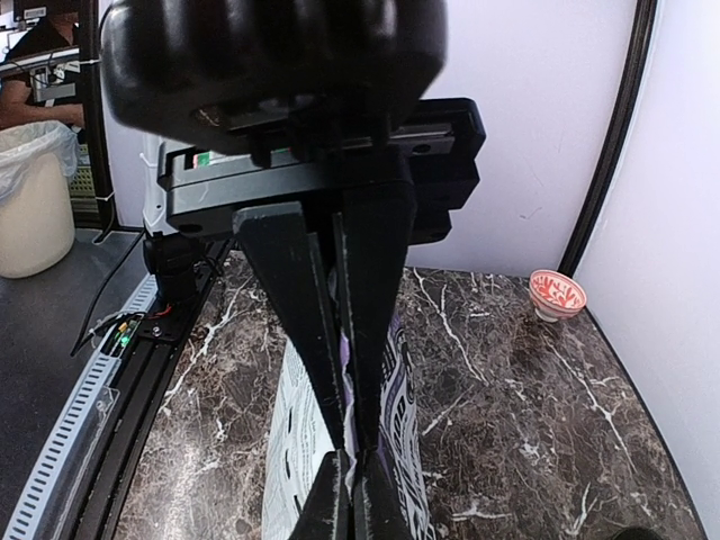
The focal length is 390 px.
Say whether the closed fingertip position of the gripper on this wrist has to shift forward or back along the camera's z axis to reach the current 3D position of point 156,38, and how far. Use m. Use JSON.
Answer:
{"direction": "back", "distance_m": 0.070}

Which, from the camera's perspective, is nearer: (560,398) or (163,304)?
(560,398)

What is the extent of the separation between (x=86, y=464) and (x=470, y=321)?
1.930ft

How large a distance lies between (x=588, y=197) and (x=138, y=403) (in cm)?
86.9

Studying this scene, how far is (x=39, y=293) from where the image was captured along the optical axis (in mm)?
531

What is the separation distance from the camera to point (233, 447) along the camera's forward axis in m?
0.39

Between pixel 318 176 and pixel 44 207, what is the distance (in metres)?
0.70

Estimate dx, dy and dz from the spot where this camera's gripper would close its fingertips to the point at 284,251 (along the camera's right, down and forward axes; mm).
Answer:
(-17, -57, 5)

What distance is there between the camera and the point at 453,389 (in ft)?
1.61

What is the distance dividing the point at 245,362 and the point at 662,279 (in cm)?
66.7

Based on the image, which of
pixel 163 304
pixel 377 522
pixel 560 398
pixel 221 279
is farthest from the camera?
pixel 221 279

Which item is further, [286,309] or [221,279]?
[221,279]

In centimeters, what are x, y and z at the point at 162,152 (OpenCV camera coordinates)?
(-5.8, -3.6, 10.6)

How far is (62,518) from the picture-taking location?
0.26 meters

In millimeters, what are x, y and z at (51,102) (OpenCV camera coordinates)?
(-672, -379, 631)

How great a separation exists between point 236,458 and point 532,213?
0.69m

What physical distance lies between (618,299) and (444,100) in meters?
0.71

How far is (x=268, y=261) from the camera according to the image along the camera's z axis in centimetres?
9.9

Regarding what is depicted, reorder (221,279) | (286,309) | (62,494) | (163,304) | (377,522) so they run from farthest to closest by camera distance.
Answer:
1. (221,279)
2. (163,304)
3. (62,494)
4. (286,309)
5. (377,522)

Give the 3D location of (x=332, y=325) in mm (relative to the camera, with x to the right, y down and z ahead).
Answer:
(-5, 15, 103)

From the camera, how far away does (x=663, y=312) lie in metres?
0.48

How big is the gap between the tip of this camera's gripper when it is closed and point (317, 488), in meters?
0.02

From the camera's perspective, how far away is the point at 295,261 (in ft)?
0.33

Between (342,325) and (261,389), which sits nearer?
(342,325)

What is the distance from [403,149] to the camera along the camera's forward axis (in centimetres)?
11.0

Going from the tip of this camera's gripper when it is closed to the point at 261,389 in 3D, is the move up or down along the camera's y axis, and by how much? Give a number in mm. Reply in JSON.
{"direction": "down", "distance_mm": 96}

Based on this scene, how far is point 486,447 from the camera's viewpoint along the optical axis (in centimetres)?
41.6
